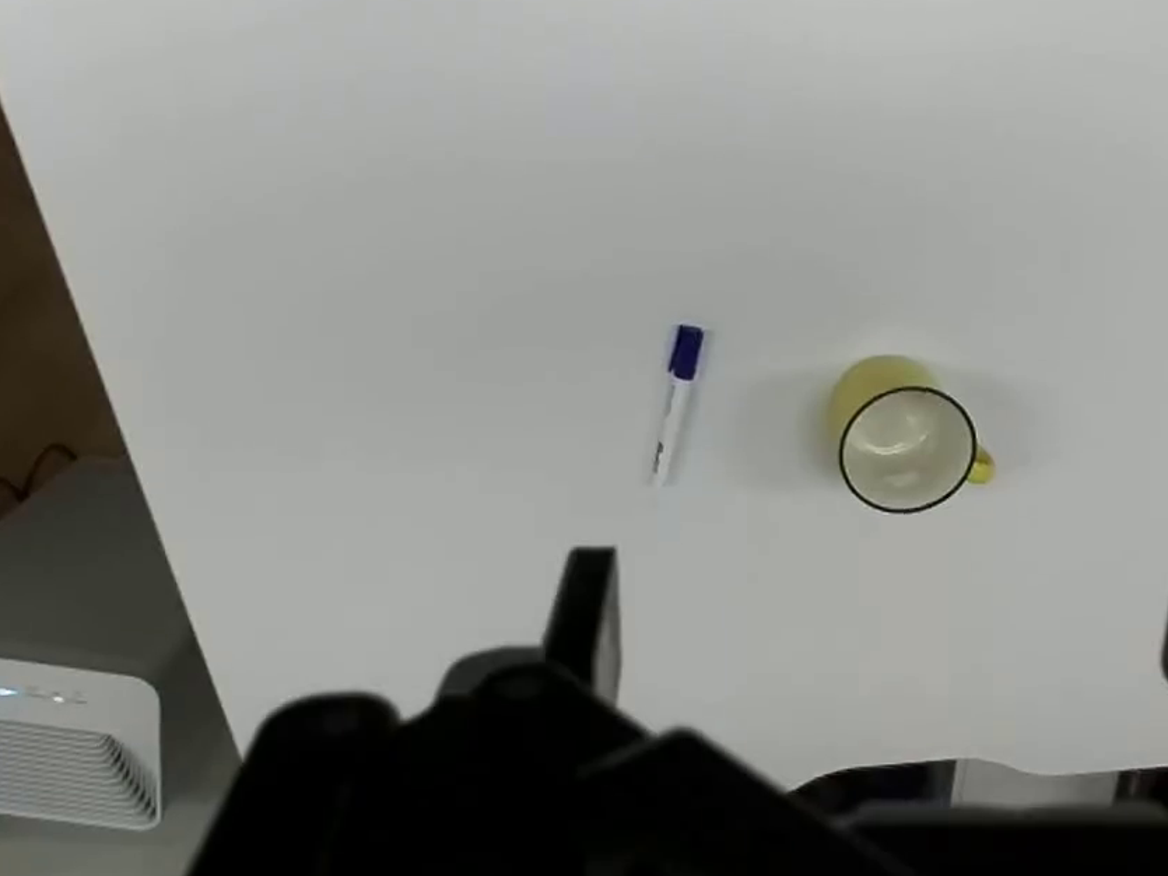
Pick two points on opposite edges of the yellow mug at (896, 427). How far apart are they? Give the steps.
Real size: about 11.7 cm
Endpoints: (863, 360), (935, 504)
Apparent size = sqrt((935 - 863)^2 + (504 - 360)^2) = 161 px
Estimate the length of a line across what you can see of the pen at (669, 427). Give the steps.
Real size: about 13.1 cm
Endpoints: (658, 486), (690, 326)
Apparent size = sqrt((690 - 658)^2 + (486 - 326)^2) = 163 px
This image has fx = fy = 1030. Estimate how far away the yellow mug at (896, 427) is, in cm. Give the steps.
Depth = focal length * real size / apparent size = 1030 * 11.7 / 161 = 74.9 cm
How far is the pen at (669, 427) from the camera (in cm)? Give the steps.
Depth = focal length * real size / apparent size = 1030 * 13.1 / 163 = 82.8 cm
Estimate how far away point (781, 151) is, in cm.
70.7
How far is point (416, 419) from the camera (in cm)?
78.8
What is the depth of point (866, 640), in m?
0.892
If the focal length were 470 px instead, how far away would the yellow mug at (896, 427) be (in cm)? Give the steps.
Depth = focal length * real size / apparent size = 470 * 11.7 / 161 = 34.2 cm
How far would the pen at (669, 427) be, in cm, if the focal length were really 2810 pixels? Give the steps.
Depth = focal length * real size / apparent size = 2810 * 13.1 / 163 = 225.8 cm
